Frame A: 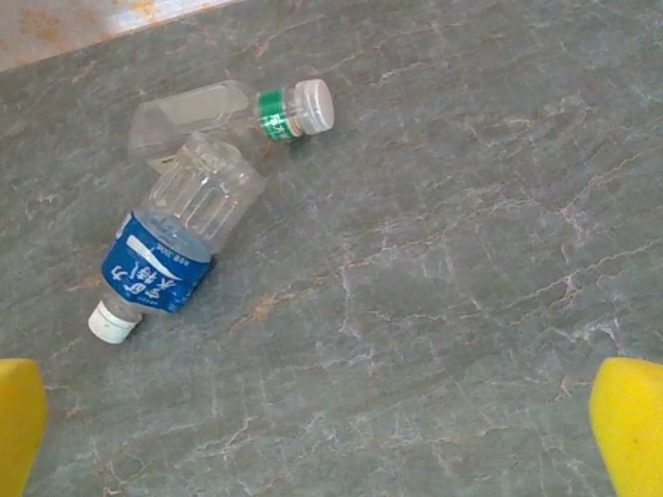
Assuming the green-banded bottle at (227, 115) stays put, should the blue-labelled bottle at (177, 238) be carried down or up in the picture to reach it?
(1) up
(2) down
(1) up
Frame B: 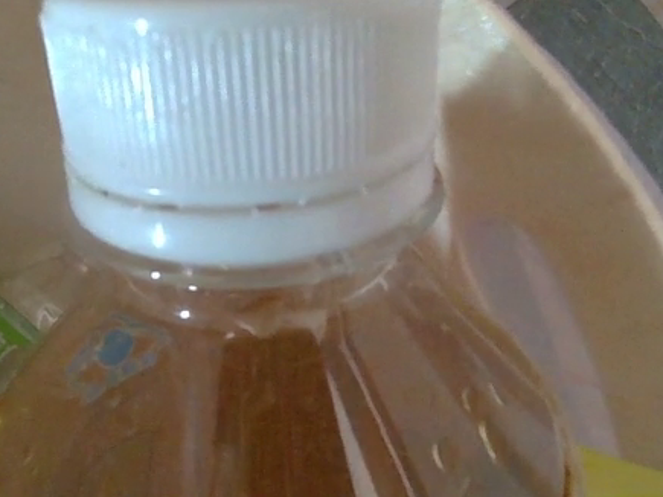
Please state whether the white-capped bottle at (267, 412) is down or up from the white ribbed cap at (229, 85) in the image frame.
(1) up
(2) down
(2) down
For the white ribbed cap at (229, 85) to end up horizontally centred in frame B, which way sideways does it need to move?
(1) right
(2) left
(1) right
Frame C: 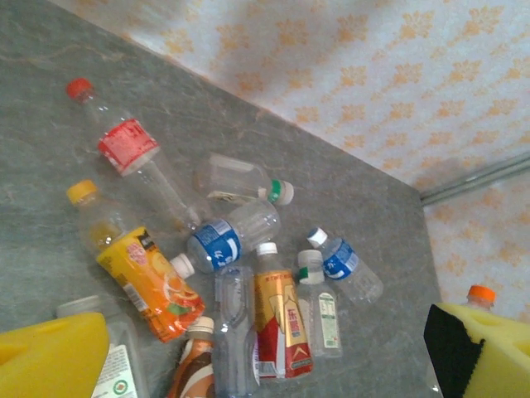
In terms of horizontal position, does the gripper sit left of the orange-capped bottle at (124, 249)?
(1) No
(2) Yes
(1) No
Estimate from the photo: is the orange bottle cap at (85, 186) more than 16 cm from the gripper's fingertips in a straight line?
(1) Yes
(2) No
(1) Yes
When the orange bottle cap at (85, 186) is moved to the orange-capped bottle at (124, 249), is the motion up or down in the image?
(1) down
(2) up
(1) down
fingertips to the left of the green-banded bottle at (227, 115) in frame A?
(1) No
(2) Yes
(1) No
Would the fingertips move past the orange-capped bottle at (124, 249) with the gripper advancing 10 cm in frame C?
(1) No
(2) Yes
(1) No
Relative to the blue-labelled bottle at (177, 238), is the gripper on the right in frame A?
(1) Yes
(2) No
(1) Yes
